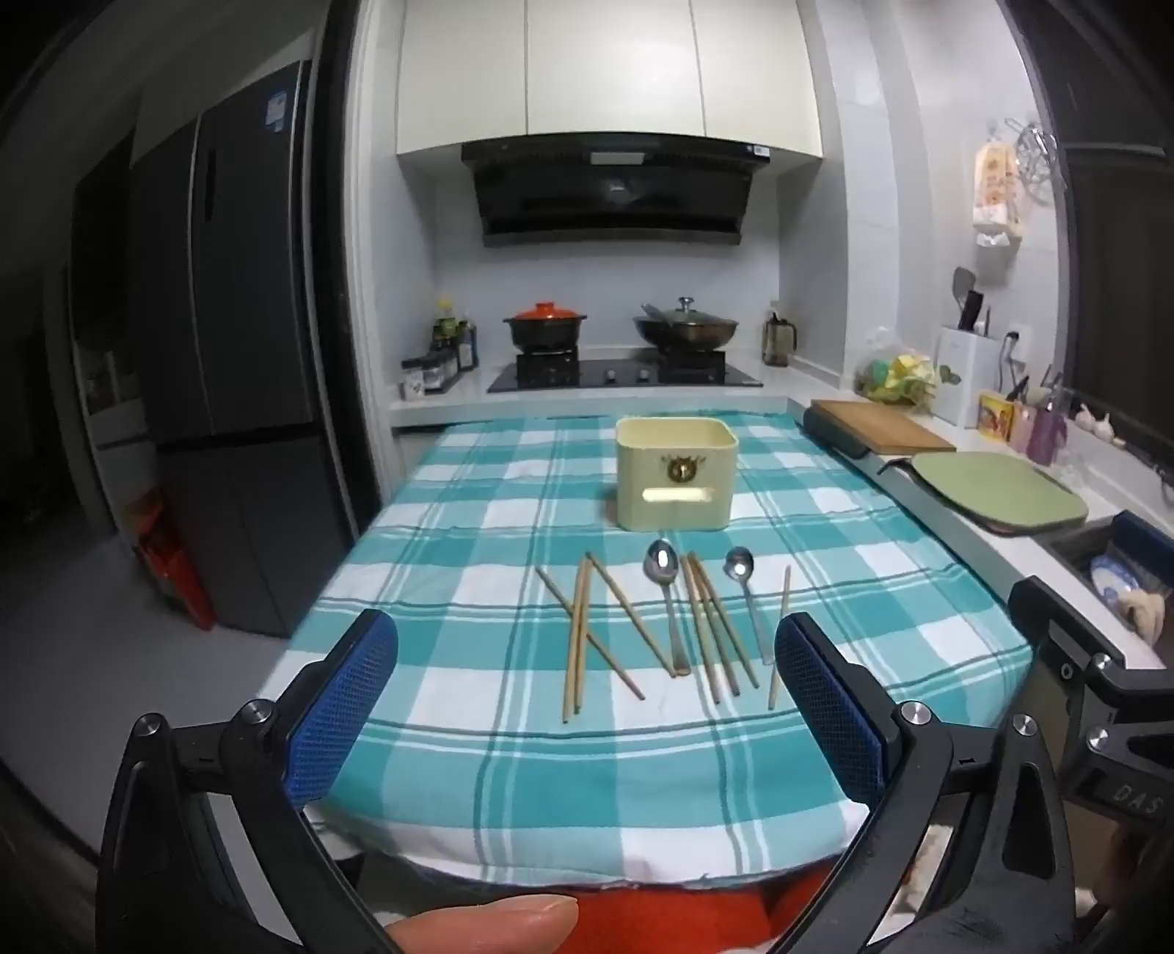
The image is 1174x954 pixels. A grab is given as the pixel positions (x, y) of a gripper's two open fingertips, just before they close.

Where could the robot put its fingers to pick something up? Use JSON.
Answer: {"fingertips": [[718, 565], [756, 561]]}

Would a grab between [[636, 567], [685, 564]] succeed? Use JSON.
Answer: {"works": true}

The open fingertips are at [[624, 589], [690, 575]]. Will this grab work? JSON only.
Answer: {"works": false, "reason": "slips"}

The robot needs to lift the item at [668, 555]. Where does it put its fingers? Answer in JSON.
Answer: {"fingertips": [[636, 565], [686, 567]]}

